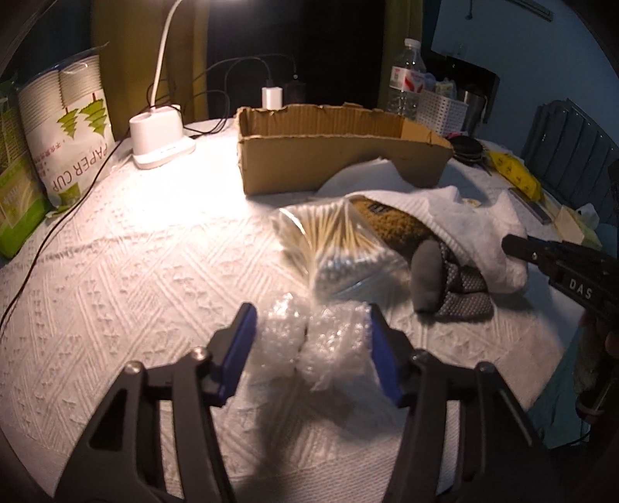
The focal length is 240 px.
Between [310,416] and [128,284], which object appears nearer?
[310,416]

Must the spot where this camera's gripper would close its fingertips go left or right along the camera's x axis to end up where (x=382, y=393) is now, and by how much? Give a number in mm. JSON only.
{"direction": "right", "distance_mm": 44}

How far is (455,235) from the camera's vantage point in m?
0.165

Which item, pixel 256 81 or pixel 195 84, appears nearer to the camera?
pixel 195 84

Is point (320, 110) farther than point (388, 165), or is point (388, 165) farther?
point (320, 110)

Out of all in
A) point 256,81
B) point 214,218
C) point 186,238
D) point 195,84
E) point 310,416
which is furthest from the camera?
point 256,81

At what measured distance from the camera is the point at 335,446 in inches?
3.71

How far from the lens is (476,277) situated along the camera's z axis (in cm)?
16.6

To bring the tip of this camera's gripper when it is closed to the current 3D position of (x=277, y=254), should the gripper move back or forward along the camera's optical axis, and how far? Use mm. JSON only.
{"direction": "forward", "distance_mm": 58}

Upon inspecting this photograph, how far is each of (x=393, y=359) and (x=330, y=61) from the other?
1029mm

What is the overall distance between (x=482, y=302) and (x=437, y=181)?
0.191 m

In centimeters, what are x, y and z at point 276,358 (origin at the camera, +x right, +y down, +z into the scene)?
(-1.5, 5.3, 10.7)

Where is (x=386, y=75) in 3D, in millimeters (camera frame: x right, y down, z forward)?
(344, -757, 781)

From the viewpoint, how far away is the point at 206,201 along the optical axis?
0.757ft

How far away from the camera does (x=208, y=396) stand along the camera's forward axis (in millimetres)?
61

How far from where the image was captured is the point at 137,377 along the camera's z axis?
5.6 centimetres

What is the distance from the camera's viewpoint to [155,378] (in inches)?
2.42

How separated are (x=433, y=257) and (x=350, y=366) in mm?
109

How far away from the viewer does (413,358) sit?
0.072 m

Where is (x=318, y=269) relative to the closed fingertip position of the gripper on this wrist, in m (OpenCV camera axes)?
(0.007, -0.023, 0.015)

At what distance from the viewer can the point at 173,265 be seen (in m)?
0.169

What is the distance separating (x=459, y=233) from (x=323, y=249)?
118 mm

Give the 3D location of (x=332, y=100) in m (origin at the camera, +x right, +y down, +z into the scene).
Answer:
(0.109, -0.642, 0.864)

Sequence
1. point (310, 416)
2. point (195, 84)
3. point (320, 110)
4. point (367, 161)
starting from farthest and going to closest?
point (195, 84) → point (320, 110) → point (367, 161) → point (310, 416)

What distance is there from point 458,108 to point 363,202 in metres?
0.473

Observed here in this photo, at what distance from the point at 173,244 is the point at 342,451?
199 millimetres

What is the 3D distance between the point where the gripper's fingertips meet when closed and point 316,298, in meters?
0.020
